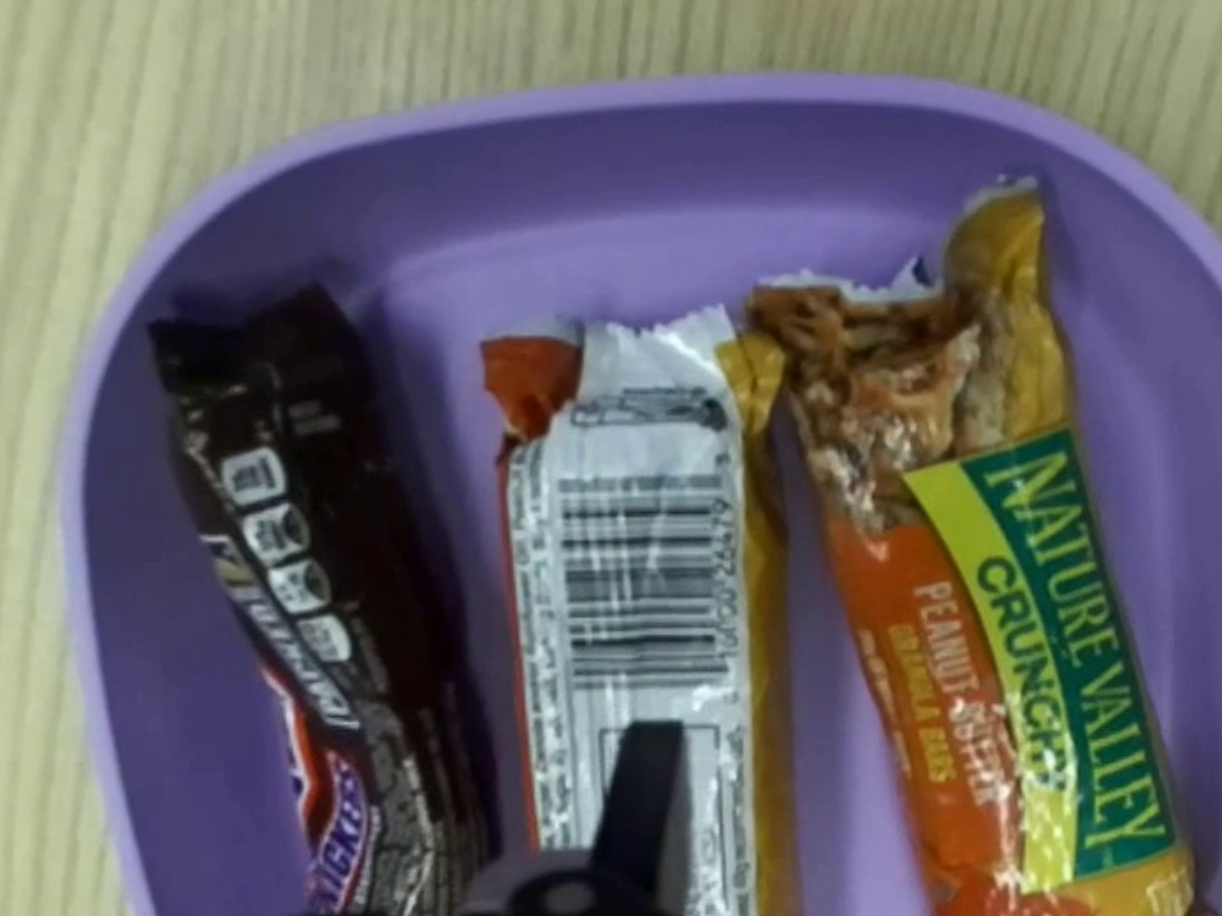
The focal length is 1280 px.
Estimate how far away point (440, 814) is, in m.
0.200
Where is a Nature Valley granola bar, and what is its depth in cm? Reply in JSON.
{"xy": [1027, 686], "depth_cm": 18.6}
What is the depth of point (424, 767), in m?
0.197
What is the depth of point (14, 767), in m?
0.240
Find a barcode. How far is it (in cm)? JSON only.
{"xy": [649, 579], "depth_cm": 18.6}
